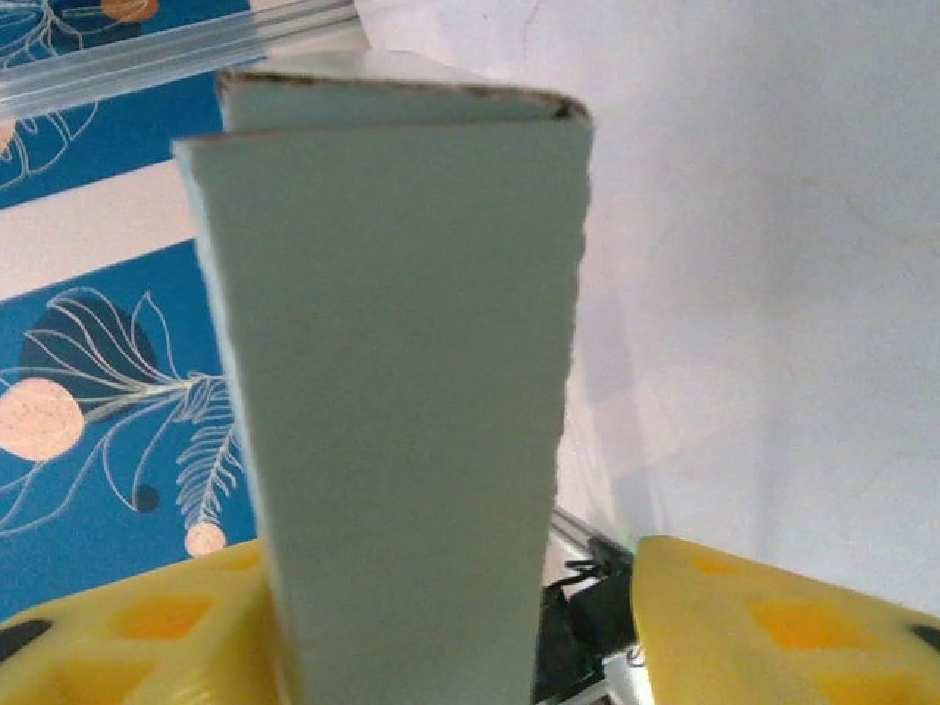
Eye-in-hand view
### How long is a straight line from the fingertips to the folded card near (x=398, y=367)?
about 0.047 m

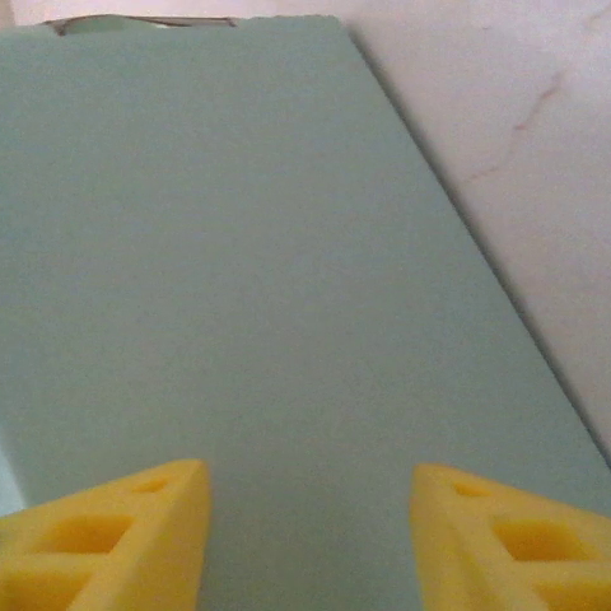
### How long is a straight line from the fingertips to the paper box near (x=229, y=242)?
about 0.058 m

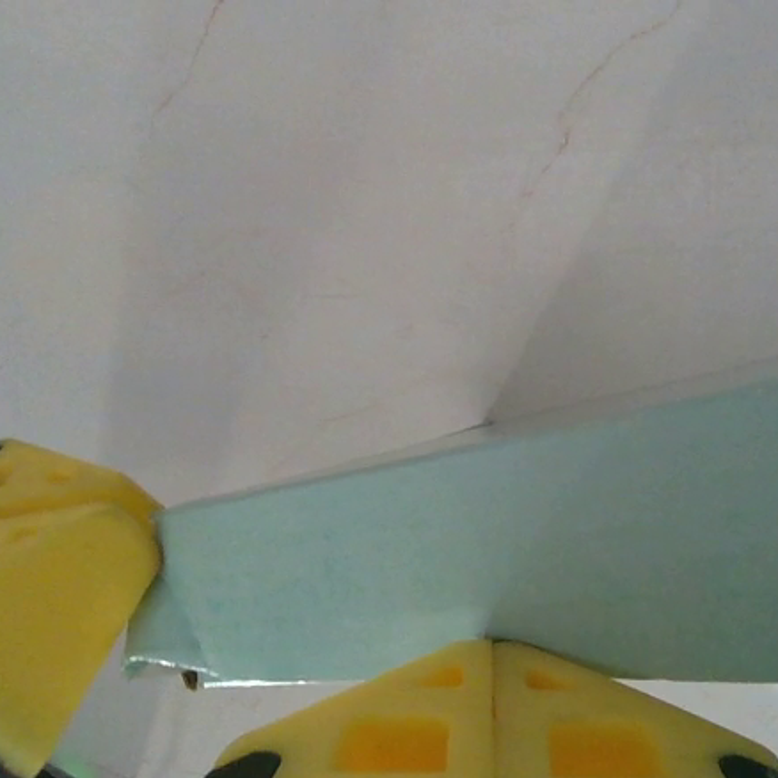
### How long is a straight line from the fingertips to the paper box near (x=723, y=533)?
about 0.038 m

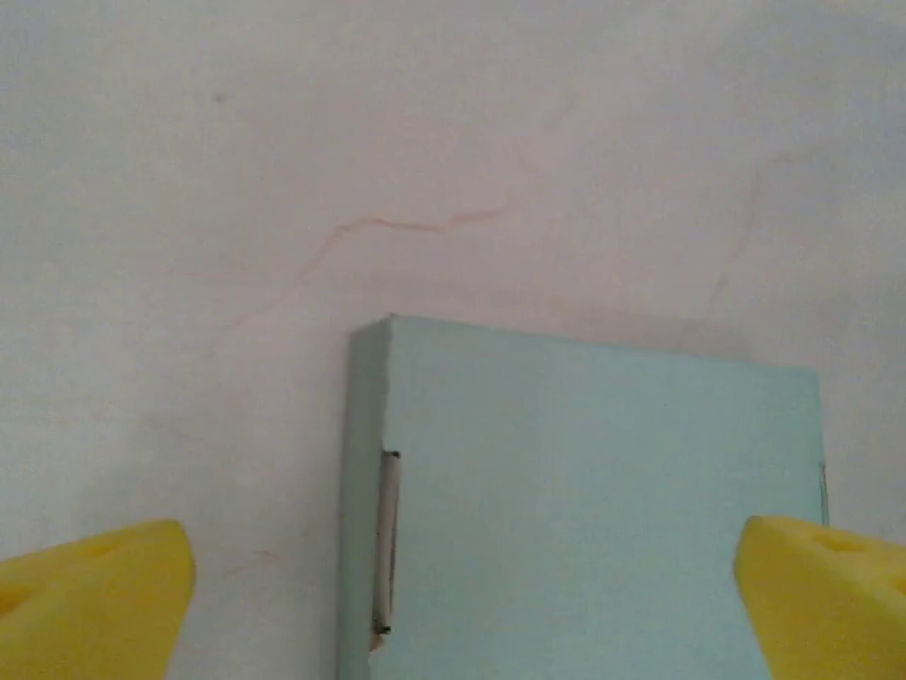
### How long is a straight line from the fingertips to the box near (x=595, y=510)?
about 0.106 m

